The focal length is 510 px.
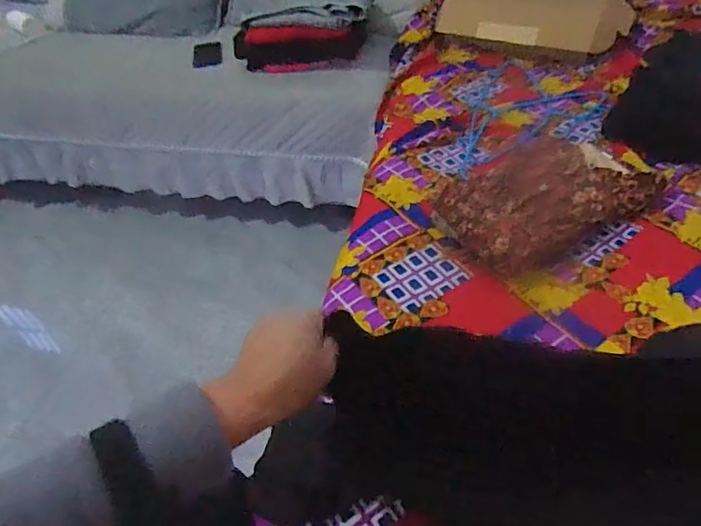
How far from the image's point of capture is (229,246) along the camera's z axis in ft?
4.676

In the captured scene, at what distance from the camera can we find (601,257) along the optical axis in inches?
28.57

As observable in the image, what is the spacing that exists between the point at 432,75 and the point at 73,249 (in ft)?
3.858

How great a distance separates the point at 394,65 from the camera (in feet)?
4.078

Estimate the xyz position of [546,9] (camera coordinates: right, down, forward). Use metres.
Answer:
(0.456, -0.591, 1.189)

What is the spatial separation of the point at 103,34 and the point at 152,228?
550mm

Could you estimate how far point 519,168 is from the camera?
0.777m

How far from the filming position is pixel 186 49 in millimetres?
1352

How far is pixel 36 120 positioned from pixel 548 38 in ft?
4.405

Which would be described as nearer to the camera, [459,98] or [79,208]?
[459,98]

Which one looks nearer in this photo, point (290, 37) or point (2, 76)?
point (290, 37)

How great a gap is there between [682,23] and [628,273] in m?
0.984

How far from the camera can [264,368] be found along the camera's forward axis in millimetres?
333

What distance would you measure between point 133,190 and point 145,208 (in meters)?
0.063

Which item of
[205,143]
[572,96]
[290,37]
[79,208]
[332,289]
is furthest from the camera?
[79,208]

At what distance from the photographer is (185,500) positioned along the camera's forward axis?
0.502 meters

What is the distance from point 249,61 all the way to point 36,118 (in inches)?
26.18

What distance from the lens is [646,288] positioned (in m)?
0.681

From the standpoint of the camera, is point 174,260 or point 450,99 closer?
point 450,99

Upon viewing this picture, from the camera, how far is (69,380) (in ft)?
3.813

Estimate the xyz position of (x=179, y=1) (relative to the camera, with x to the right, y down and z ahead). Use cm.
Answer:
(-47.7, -73.1, 142.4)

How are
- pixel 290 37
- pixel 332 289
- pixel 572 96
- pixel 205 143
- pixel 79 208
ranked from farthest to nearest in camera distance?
pixel 79 208 → pixel 205 143 → pixel 290 37 → pixel 572 96 → pixel 332 289

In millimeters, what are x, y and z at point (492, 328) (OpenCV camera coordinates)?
(180, 84, 649)
